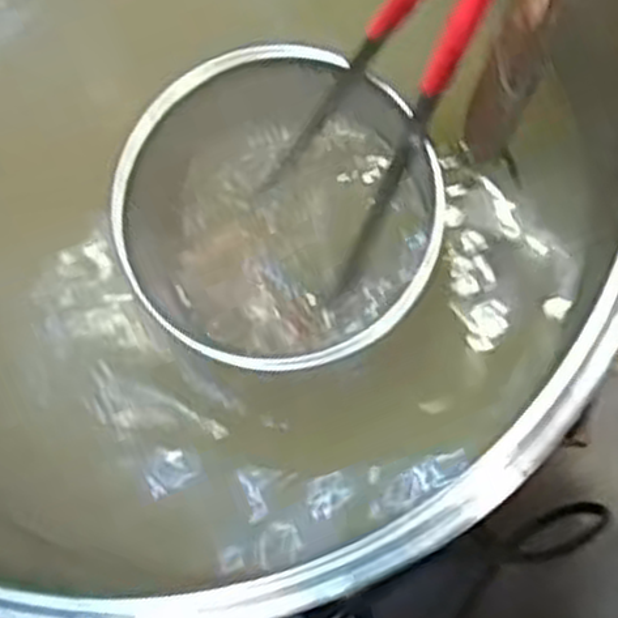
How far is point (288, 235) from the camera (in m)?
0.494
